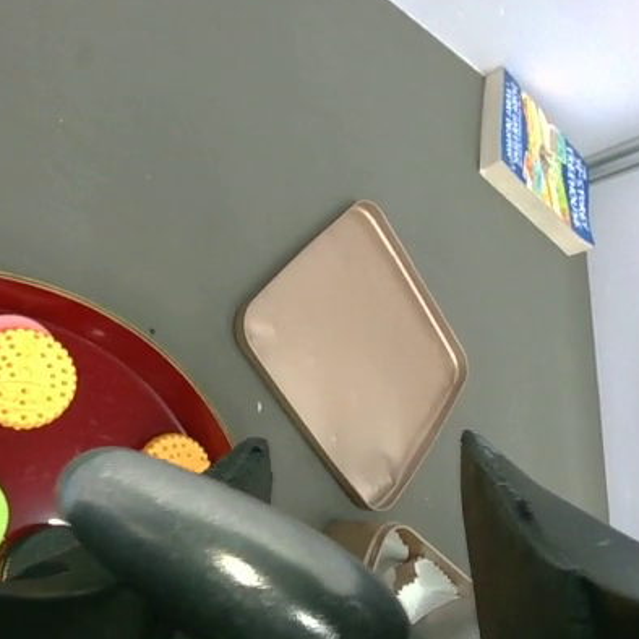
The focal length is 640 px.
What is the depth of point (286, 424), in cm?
43.0
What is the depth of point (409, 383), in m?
0.53
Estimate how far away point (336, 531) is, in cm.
42.5
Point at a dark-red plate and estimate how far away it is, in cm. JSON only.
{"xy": [135, 396], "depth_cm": 34.9}
